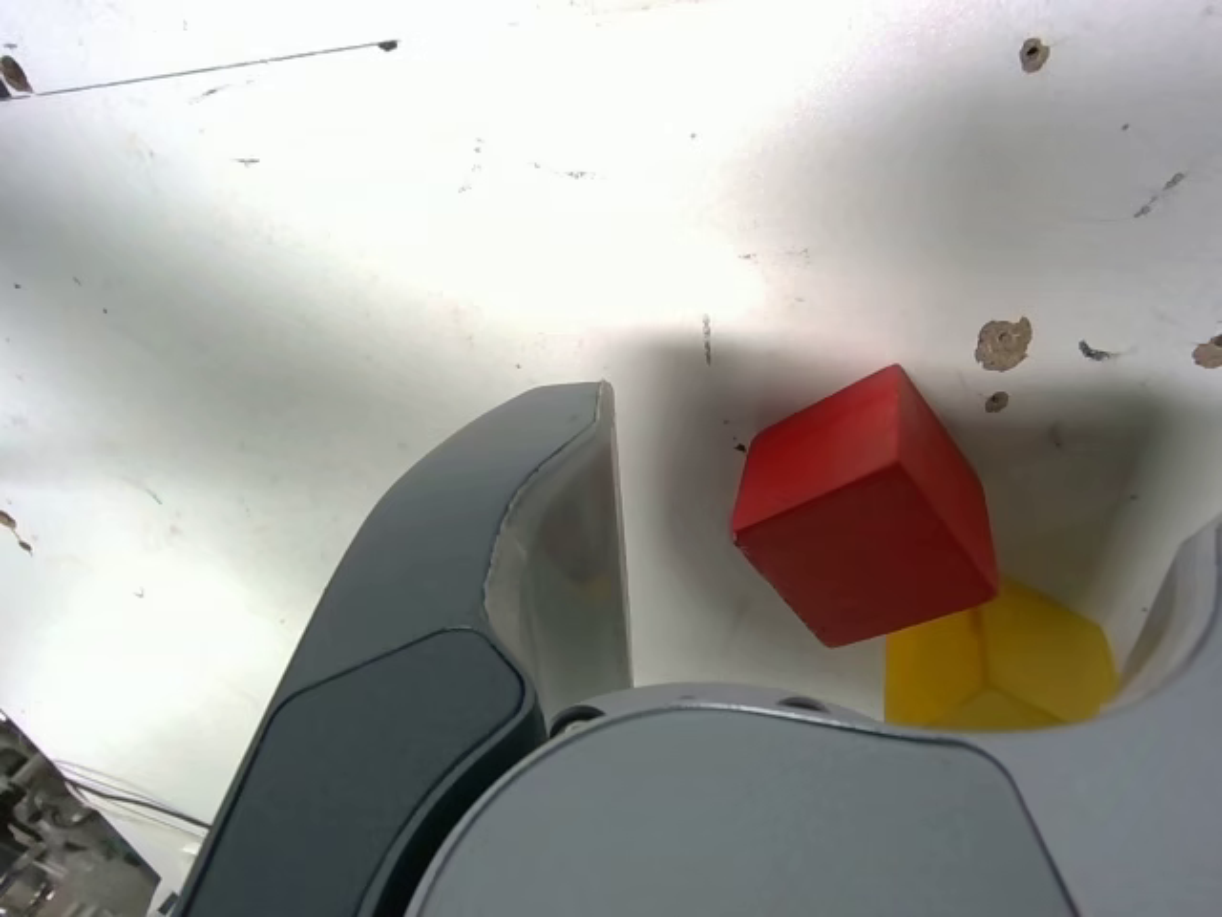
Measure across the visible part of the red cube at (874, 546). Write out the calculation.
Physical size ≈ 5.4 cm
Opposite edges: (804, 409), (914, 623)
Apparent size = sqrt((914 - 804)^2 + (623 - 409)^2) = 241 px
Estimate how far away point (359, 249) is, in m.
0.192
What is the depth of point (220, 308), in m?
0.218
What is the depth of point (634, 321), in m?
0.182
